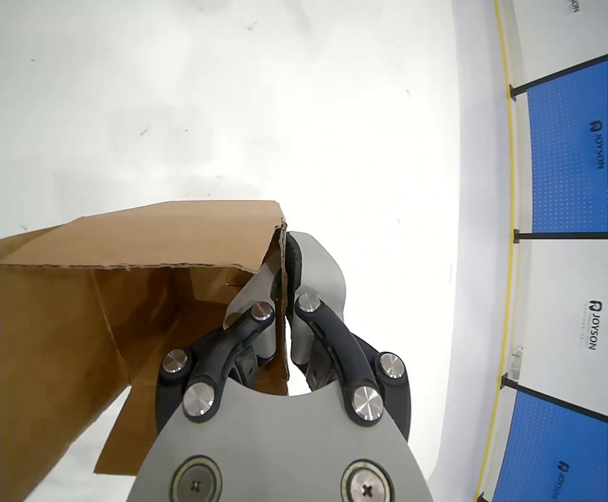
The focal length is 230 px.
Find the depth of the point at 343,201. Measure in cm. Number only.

25

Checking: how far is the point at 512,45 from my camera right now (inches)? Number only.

77

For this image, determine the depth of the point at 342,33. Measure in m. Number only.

0.25

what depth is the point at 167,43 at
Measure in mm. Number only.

176

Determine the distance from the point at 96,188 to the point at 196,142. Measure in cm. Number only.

8

